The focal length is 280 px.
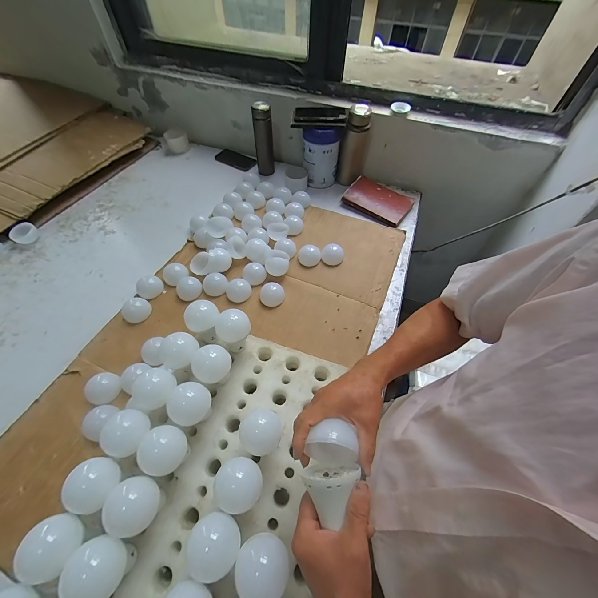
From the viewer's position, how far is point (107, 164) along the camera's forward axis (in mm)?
1001

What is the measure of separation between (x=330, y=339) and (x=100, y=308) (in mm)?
599

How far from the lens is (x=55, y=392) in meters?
0.59

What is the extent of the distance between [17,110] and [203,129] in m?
0.72

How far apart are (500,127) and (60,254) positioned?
1.36 meters

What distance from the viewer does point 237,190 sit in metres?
0.95

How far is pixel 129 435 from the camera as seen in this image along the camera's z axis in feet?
1.34

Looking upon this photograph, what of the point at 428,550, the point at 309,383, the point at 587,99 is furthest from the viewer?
the point at 587,99

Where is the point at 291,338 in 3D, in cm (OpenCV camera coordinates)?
(-1.8, 9.8, 67.5)

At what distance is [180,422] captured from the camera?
1.406 feet

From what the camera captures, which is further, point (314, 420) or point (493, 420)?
point (314, 420)

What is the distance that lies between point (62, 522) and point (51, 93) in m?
1.62

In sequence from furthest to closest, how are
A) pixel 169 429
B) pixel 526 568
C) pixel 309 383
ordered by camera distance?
pixel 309 383
pixel 169 429
pixel 526 568

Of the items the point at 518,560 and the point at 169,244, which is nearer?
the point at 518,560

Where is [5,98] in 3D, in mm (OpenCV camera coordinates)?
(-1226, -837, 1148)

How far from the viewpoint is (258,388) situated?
533mm

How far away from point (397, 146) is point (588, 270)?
2.769 ft

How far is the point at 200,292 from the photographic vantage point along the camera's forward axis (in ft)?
2.40

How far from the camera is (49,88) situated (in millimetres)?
1208

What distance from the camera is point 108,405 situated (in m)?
0.56

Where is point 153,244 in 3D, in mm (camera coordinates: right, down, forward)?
(-456, -172, 861)

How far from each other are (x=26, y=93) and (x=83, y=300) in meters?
1.17

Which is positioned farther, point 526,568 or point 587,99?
point 587,99
